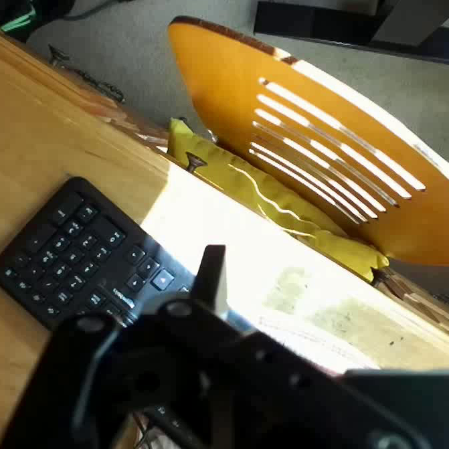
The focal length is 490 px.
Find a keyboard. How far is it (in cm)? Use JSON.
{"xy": [81, 263], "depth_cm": 50.1}
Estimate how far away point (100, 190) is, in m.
0.522
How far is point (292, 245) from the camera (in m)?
0.522
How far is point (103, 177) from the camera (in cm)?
52.1
